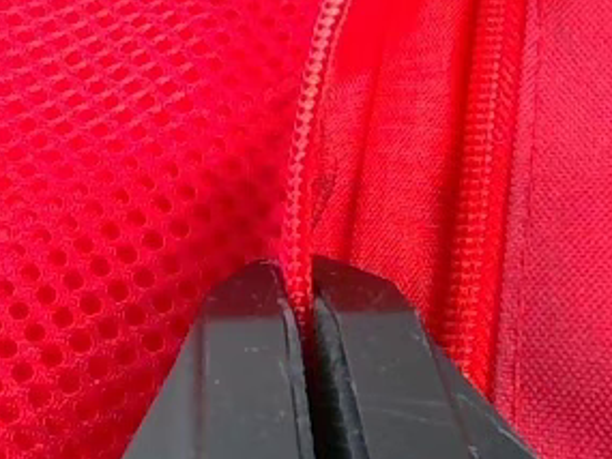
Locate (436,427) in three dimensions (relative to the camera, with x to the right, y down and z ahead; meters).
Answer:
(0.010, 0.015, 0.066)

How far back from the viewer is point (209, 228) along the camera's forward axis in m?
0.11

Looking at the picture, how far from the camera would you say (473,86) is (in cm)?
11.0

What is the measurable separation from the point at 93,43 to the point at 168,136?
2.0 centimetres

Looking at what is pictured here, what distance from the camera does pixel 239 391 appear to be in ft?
0.22

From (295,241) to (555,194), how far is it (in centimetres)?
3.9

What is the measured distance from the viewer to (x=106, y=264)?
0.347ft

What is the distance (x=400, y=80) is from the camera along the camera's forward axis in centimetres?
11.3

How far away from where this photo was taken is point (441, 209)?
0.11 m

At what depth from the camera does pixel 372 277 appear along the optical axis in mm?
83

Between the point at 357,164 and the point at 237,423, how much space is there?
0.178 feet

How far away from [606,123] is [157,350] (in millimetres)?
64

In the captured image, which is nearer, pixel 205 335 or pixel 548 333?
pixel 205 335

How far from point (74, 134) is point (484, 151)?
53mm

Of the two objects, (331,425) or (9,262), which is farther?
(9,262)

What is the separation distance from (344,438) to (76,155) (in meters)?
0.06

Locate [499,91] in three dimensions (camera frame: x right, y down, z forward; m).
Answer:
(0.024, -0.017, 0.109)

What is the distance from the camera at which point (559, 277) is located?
10.5cm

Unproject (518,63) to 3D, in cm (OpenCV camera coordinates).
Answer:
(2.7, -2.2, 11.3)

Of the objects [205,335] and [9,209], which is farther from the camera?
[9,209]

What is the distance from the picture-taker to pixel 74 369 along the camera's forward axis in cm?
10.0
